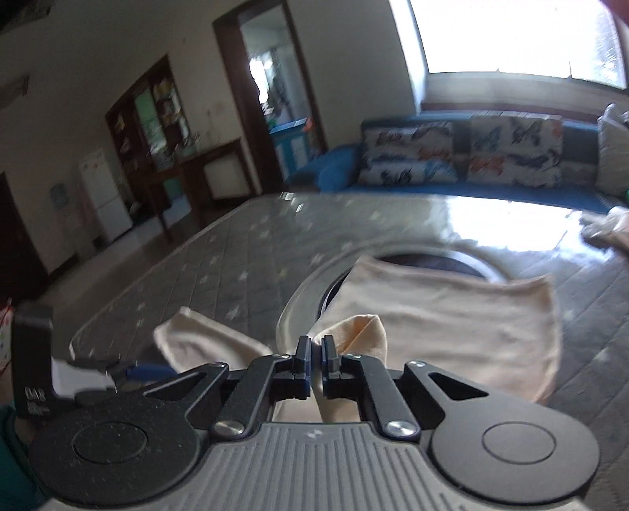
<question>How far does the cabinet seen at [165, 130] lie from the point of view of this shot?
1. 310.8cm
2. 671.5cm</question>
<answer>1</answer>
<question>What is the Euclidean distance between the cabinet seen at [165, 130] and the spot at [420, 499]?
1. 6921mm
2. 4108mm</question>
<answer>2</answer>
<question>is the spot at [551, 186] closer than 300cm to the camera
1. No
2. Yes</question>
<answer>2</answer>
